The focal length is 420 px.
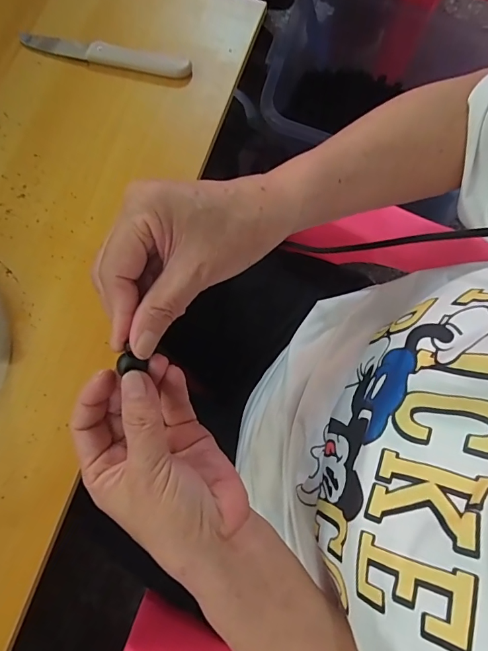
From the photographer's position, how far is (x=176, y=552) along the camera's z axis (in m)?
0.21

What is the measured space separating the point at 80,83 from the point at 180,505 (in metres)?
0.39

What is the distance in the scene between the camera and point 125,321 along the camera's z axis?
0.22 meters

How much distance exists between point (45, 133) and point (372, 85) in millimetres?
873

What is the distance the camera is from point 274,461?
13.67 inches

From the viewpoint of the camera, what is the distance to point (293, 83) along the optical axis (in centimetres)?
104.5

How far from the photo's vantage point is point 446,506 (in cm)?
19.6

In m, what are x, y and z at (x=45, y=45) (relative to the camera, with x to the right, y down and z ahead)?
(-0.192, -0.270, 0.404)

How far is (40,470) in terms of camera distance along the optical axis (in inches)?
11.95

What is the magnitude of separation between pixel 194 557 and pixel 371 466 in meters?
0.10

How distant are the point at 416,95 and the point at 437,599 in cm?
31.0

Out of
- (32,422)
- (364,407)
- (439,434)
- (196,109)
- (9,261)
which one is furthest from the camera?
(196,109)

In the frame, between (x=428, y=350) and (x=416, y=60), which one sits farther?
(x=416, y=60)

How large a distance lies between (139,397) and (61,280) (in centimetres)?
17.4

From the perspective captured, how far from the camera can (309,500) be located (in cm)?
30.9

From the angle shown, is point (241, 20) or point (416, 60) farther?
point (416, 60)

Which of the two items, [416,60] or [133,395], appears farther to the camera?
[416,60]

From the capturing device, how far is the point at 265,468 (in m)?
0.35

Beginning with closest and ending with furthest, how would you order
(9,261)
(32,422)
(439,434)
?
(439,434) < (32,422) < (9,261)

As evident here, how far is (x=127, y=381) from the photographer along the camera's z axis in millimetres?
218

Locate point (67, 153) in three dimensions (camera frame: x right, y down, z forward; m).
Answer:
(-0.159, -0.156, 0.377)

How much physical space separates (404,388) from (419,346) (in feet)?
0.09

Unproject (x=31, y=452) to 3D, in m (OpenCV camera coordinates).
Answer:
(-0.157, 0.094, 0.307)
